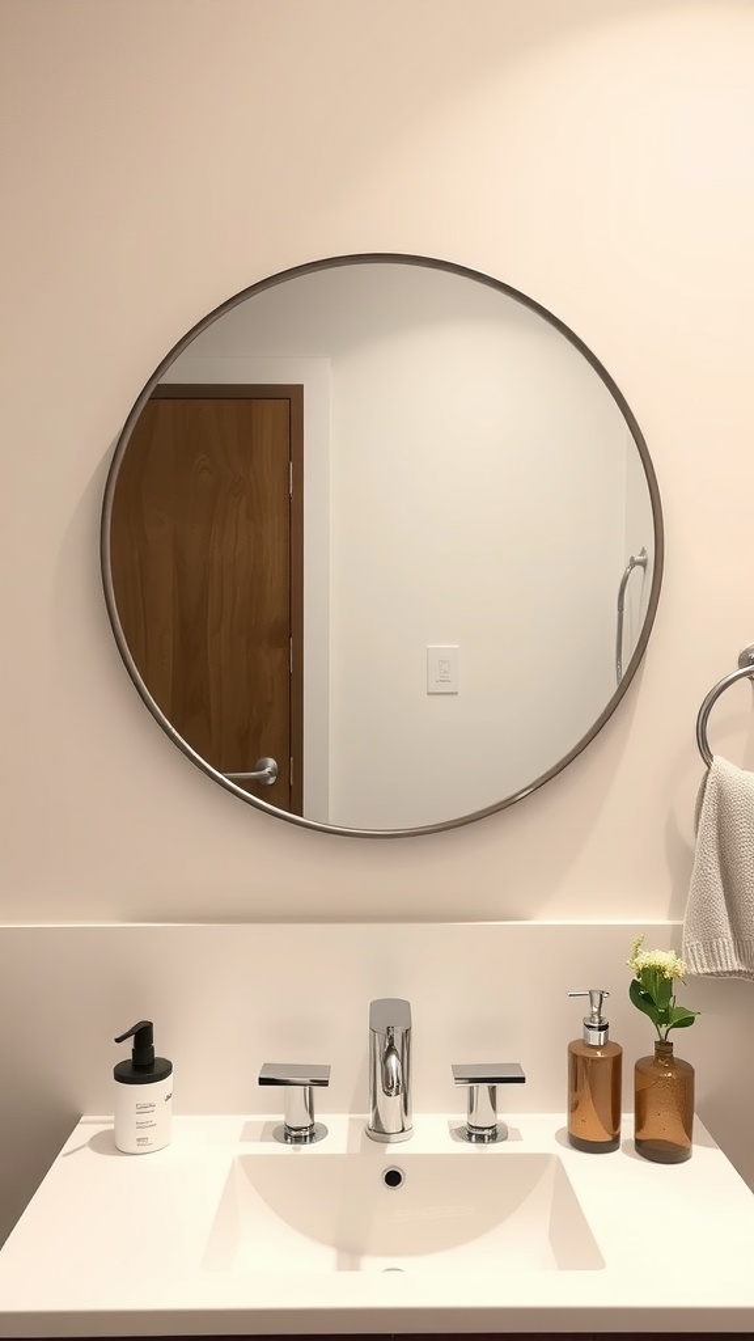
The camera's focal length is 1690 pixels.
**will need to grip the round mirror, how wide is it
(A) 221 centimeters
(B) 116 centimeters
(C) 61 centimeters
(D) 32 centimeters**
(C) 61 centimeters

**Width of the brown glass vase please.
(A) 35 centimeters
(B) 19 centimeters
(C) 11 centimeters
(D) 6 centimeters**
(D) 6 centimeters

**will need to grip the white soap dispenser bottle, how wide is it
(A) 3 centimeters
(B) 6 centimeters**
(B) 6 centimeters

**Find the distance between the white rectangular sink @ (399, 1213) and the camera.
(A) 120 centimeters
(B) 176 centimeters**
(B) 176 centimeters

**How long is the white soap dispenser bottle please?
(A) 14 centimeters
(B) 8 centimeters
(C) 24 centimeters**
(A) 14 centimeters

